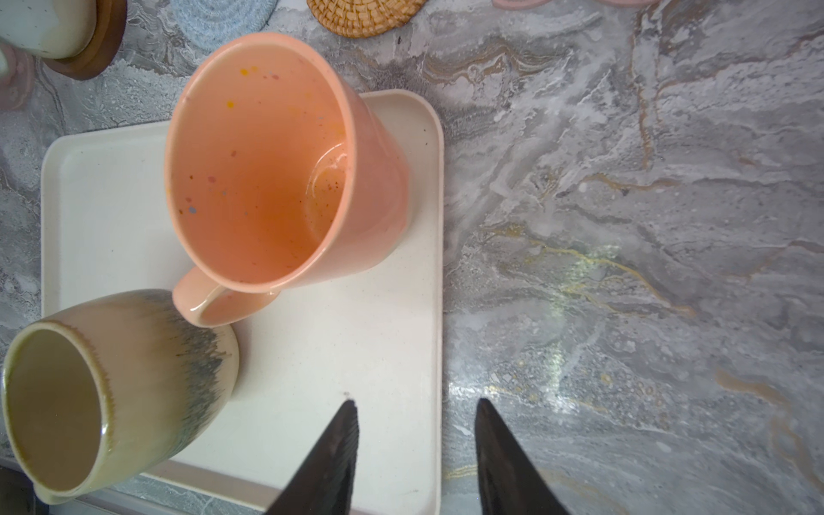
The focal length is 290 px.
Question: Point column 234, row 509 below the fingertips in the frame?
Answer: Yes

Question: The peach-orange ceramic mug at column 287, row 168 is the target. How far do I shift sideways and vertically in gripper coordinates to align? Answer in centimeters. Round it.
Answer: Left: 7cm and up: 5cm

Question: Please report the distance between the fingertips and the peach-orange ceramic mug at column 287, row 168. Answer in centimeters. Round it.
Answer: Approx. 15cm

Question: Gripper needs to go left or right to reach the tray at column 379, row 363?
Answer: Left

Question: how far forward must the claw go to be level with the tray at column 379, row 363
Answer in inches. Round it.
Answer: Approx. 3in

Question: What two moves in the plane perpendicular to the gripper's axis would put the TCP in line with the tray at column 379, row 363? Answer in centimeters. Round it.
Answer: Left: 2cm and down: 6cm

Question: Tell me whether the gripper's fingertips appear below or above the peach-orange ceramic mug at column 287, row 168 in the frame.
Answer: Below

